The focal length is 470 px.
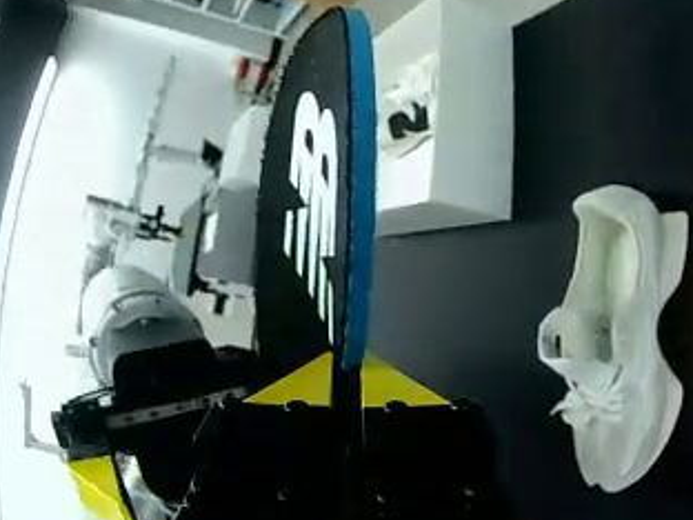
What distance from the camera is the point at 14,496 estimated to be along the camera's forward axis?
3917mm

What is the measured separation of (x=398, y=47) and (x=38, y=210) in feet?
15.499

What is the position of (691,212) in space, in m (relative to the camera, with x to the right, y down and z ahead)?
(0.332, -0.032, 0.363)

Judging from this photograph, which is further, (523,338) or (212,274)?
(212,274)

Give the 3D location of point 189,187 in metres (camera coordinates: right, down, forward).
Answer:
(-1.571, -0.693, 4.493)

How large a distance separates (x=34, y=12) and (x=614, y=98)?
5643 mm

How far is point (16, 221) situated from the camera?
4013 mm

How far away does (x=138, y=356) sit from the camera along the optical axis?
24.6 cm

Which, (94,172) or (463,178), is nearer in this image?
(463,178)

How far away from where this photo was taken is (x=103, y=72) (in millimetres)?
4288

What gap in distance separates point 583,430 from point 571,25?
495 mm

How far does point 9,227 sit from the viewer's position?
12.824 ft

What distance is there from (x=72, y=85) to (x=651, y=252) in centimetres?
529.4

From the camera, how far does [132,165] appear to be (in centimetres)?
447.2

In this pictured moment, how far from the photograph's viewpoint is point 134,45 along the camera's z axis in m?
4.399

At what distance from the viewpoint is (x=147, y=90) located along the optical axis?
4494 millimetres

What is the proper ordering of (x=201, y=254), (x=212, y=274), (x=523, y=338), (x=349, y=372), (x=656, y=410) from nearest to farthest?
1. (x=349, y=372)
2. (x=656, y=410)
3. (x=523, y=338)
4. (x=212, y=274)
5. (x=201, y=254)
